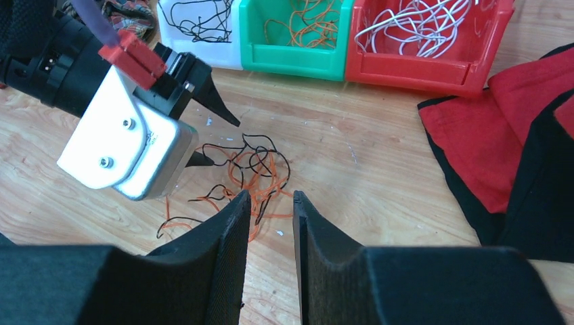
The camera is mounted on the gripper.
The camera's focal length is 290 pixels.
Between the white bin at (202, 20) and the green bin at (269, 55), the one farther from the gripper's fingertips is the white bin.
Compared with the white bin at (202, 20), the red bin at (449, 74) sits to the right in the photo.
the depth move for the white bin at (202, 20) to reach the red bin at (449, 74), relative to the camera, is closer
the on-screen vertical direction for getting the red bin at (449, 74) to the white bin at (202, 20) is up
